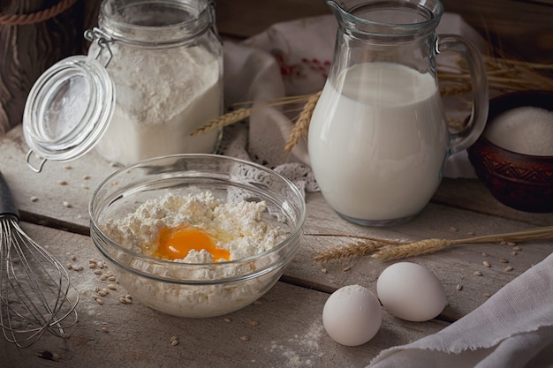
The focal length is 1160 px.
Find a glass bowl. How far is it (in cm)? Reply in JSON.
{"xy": [197, 276], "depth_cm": 85.5}
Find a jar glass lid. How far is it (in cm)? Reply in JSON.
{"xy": [68, 109], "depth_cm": 105.4}
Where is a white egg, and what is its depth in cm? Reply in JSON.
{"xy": [411, 292], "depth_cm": 88.5}
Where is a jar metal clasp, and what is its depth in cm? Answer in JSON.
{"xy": [101, 42], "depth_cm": 103.1}
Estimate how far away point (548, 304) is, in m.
0.871
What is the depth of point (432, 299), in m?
0.883
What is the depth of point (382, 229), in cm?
101.4
